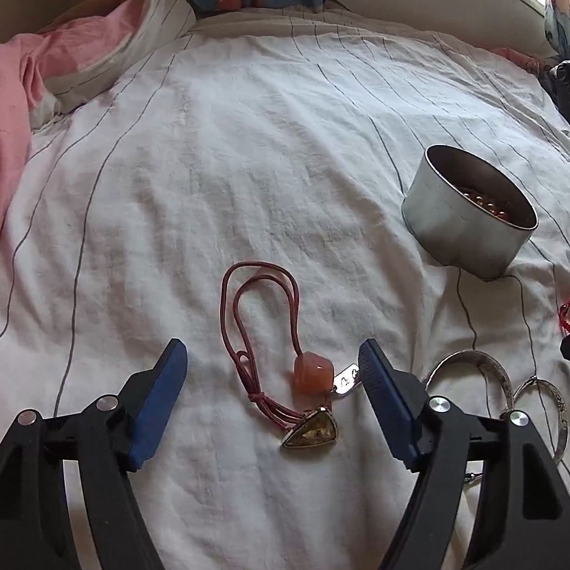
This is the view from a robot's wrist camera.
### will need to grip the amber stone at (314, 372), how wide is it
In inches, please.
0.6

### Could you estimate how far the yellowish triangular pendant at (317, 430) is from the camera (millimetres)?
100

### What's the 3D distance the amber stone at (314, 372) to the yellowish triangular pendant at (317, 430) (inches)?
0.9

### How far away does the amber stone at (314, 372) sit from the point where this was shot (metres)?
0.113

